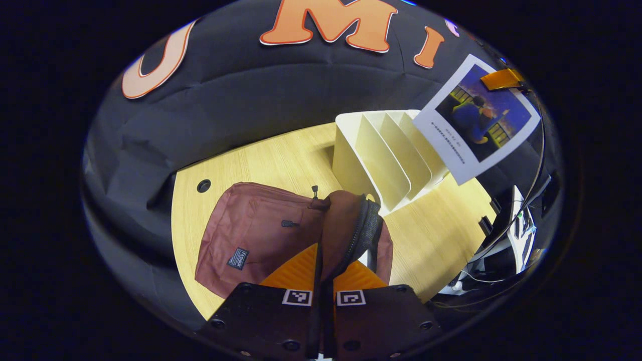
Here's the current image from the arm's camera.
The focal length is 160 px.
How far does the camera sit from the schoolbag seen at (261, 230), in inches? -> The depth is 12.2 in.
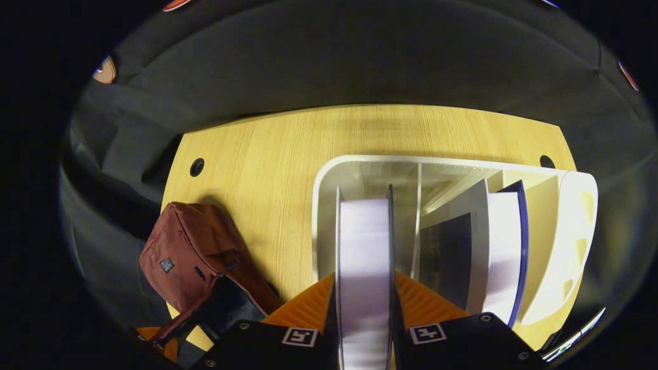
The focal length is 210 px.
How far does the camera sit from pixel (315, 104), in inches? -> The depth is 13.5 in.
